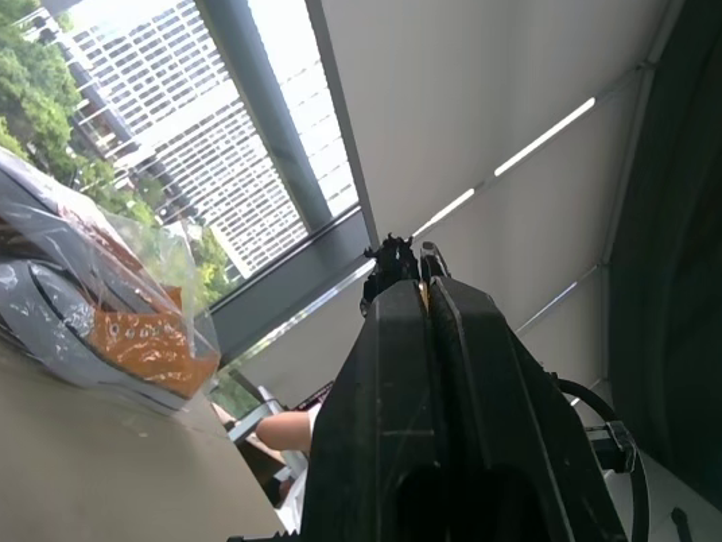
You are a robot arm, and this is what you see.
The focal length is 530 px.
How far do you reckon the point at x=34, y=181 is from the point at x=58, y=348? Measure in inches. 4.9 inches
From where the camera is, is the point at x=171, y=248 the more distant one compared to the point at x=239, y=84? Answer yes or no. no
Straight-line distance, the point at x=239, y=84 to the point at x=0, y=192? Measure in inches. 43.1 inches
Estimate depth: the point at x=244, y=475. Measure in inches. 26.2 inches
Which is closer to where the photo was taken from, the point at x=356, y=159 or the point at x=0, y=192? the point at x=0, y=192
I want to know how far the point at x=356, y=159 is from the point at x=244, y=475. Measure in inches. 36.5 inches
